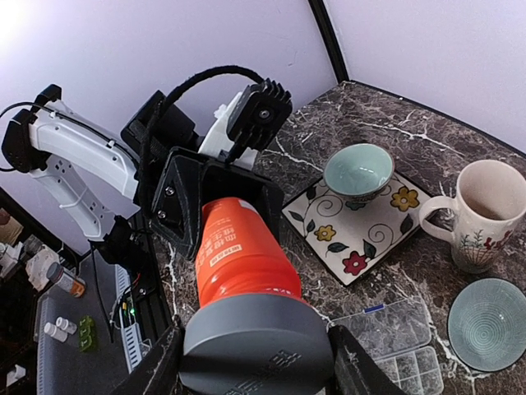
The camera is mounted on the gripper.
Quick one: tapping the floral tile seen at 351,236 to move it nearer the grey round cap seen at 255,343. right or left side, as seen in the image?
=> right
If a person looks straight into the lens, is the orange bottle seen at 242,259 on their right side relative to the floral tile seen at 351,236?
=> yes
